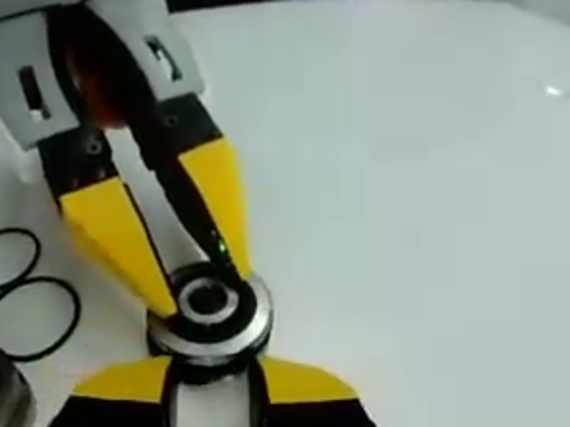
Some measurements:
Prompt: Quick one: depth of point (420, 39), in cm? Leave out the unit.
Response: 47.4

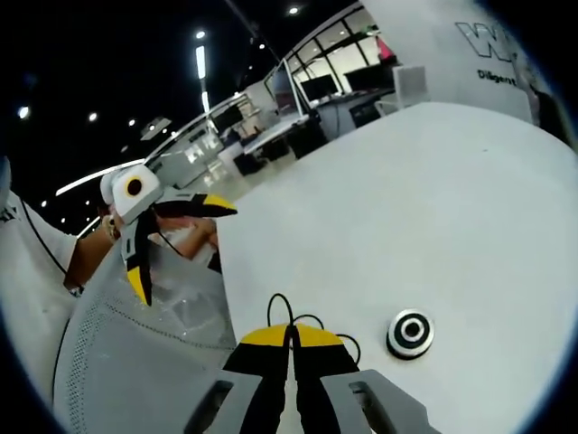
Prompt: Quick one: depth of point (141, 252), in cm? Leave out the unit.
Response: 18.4

